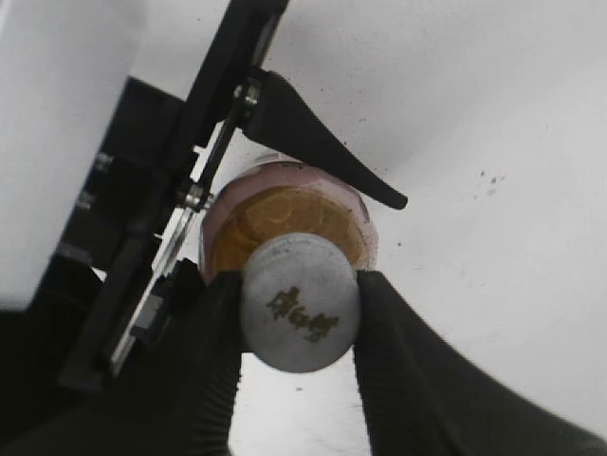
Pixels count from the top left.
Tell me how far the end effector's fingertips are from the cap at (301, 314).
around 1.5 centimeters

